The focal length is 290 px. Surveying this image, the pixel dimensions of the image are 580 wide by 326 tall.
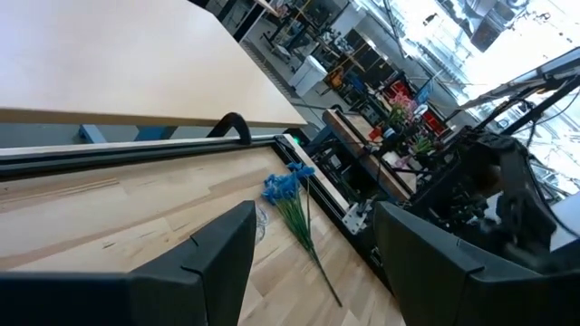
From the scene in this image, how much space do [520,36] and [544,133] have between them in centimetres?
154.6

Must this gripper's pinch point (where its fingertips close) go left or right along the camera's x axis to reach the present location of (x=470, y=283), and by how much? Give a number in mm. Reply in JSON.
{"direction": "right", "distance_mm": 26}

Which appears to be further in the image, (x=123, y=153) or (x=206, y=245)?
(x=123, y=153)

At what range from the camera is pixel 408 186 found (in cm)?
184.4

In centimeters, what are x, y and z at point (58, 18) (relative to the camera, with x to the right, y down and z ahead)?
(-44.7, -28.1, 55.6)

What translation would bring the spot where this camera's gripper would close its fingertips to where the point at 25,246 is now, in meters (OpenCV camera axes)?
(-0.268, 0.060, 0.172)

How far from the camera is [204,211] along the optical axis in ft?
1.578

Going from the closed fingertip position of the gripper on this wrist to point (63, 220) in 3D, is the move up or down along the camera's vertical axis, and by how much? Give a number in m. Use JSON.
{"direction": "down", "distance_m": 0.042}

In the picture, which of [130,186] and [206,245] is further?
[130,186]

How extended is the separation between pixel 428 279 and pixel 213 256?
5.3 cm

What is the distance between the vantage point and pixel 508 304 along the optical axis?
0.163 feet

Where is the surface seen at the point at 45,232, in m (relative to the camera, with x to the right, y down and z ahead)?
(-0.255, 0.070, 0.301)

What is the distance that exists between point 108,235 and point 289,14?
19.050ft

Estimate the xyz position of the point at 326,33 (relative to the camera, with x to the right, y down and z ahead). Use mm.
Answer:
(637, -2408, 5356)

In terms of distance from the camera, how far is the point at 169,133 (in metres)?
0.614

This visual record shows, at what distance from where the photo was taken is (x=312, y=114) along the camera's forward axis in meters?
4.801

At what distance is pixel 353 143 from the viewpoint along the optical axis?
1.764m

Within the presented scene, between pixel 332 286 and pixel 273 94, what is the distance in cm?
82.5

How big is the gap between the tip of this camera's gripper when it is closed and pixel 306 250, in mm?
527

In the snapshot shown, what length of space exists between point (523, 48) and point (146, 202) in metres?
4.757

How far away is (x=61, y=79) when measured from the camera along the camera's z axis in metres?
0.459

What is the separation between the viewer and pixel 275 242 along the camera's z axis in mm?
556

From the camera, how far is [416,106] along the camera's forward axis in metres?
2.161

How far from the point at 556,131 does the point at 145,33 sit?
5380mm

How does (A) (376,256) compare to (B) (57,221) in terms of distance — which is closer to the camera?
(B) (57,221)

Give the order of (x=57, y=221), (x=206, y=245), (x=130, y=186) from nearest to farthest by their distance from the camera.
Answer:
1. (x=206, y=245)
2. (x=57, y=221)
3. (x=130, y=186)

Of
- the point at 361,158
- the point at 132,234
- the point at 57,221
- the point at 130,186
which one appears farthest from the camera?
the point at 361,158
